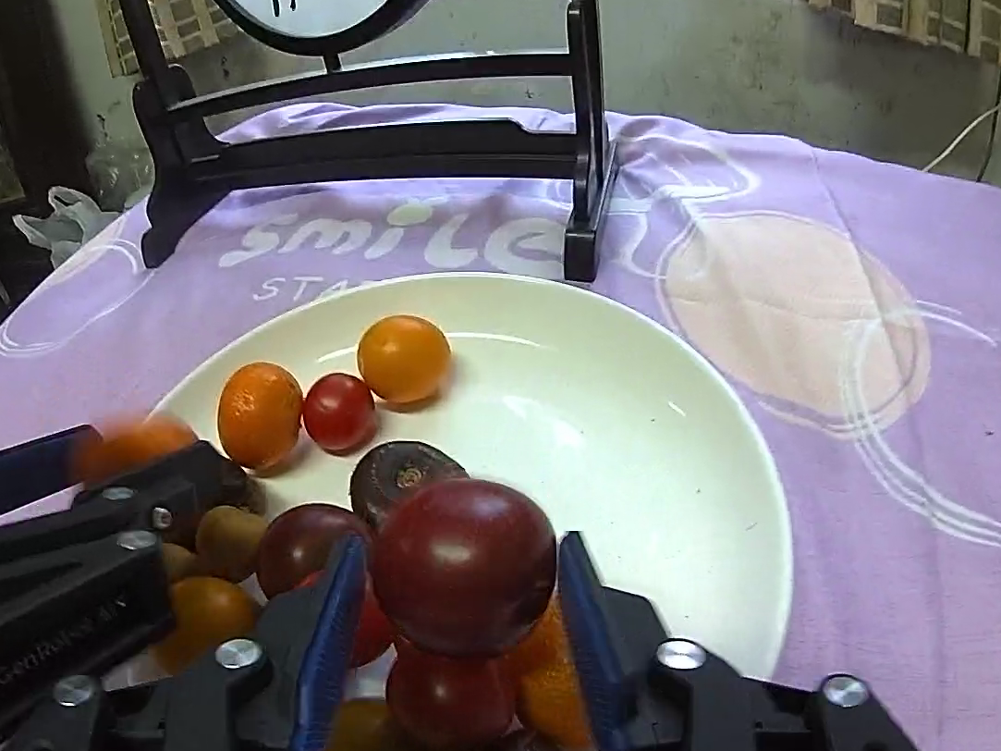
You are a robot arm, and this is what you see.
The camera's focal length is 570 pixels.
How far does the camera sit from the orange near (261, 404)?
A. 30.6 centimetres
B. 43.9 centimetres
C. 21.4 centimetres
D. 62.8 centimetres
C
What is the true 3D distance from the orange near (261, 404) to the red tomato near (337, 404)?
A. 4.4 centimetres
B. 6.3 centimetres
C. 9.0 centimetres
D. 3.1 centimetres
D
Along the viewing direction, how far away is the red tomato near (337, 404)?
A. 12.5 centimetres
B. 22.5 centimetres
B
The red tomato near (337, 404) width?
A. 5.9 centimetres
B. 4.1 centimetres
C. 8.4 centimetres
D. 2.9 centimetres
D
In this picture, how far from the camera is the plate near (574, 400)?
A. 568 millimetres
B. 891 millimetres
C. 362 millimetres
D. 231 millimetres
D
